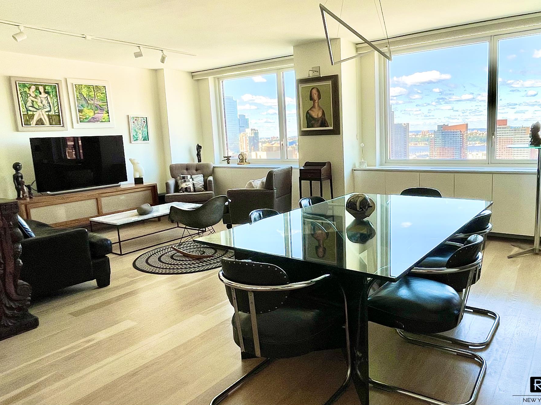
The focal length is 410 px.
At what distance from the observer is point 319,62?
18.0 ft

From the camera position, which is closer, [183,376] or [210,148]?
[183,376]

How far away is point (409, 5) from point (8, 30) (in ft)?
13.7

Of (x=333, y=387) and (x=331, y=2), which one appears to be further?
(x=331, y=2)

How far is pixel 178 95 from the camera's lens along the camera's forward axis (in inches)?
287

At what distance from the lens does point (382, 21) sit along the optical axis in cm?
455

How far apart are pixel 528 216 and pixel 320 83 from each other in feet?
9.74

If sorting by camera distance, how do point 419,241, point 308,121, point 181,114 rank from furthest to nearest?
1. point 181,114
2. point 308,121
3. point 419,241

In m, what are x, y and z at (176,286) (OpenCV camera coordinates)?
(-0.86, 0.77, 3.78)

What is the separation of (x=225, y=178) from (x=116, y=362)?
4868 mm

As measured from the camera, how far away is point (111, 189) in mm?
6169

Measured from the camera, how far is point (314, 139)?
5756 millimetres

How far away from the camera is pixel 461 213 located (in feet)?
9.07

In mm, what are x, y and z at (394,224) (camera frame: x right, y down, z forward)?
(777, 139, 2560)

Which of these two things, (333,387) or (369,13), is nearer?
(333,387)

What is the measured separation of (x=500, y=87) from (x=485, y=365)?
3779 mm

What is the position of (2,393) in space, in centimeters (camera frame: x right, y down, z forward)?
(-147, 105, 228)

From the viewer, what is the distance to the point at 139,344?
8.98ft

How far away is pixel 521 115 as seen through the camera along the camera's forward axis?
15.6ft

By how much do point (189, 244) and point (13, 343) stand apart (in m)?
2.49

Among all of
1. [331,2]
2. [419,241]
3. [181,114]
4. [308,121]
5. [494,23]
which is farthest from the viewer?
[181,114]

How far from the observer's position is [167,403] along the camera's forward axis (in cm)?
210

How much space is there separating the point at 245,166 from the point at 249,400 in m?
5.17
